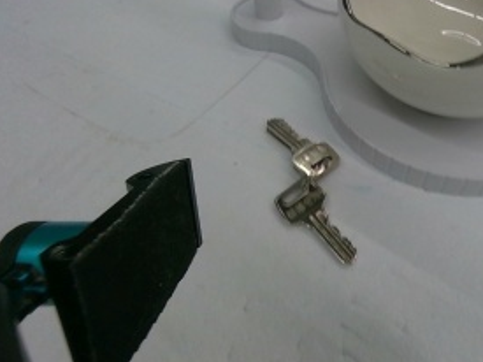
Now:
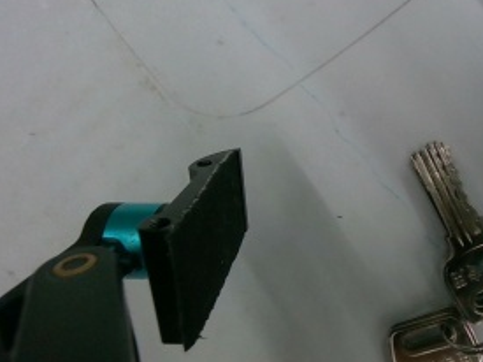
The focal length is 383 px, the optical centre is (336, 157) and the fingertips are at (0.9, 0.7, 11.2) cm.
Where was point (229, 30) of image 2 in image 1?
[155, 105]
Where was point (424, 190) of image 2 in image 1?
[276, 139]
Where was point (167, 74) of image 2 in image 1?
[123, 131]
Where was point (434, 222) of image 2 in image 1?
[284, 150]
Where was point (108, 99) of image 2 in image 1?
[88, 150]
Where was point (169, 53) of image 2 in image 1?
[122, 122]
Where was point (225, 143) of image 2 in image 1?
[164, 154]
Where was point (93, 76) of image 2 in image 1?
[77, 143]
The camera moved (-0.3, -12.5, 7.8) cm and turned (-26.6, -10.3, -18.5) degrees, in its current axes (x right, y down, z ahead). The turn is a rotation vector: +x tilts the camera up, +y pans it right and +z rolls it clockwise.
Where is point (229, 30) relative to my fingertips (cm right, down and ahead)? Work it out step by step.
Same point in image 1: (155, 105)
Lens distortion: small
Corrected for the turn = (155, 105) rotated by (26.6, 10.3, 18.5) degrees = (263, -148)
Parallax in y = -148 - 30 = -178 px
Pixels from centre = -148 - 157 = -305 px
Depth = (focal length * move down - pixels from centre * move ahead) / parallax = (383 * (-12.5) - (-305) * 7.8) / (-178) = (-4787.5 - (-2379)) / (-178) = -2408.5 / (-178) = 13.5 cm
Right of the camera = (x - centre x) * depth / focal length = (229 - 336) * 13.5 / 383 = -3.8 cm
Down from the camera = (y - centre y) * depth / focal length = (30 - 157) * 13.5 / 383 = -4.5 cm
Offset = (right, down, depth) - fingertips = (-3.8, -4.5, 13.5) - (0.9, 0.7, 11.2) = (-4.7, -5.2, 2.3) cm
Between the fingers? no
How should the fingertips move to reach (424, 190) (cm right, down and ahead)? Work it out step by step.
Same point in image 1: (276, 139)
Lens distortion: small
Corrected for the turn = (276, 139) rotated by (26.6, 10.3, 18.5) degrees = (384, -64)
Parallax in y = -64 - 190 = -254 px
Pixels from centre = -64 - 157 = -221 px
Depth = (focal length * move down - pixels from centre * move ahead) / parallax = (383 * (-12.5) - (-221) * 7.8) / (-254) = (-4787.5 - (-1723.8)) / (-254) = -3063.7 / (-254) = 12.1 cm
Right of the camera = (x - centre x) * depth / focal length = (424 - 336) * 12.1 / 383 = 2.8 cm
Down from the camera = (y - centre y) * depth / focal length = (190 - 157) * 12.1 / 383 = 1.0 cm
Offset = (right, down, depth) - fingertips = (2.8, 1.0, 12.1) - (0.9, 0.7, 11.2) = (1.9, 0.3, 0.9) cm
Between the fingers? maybe
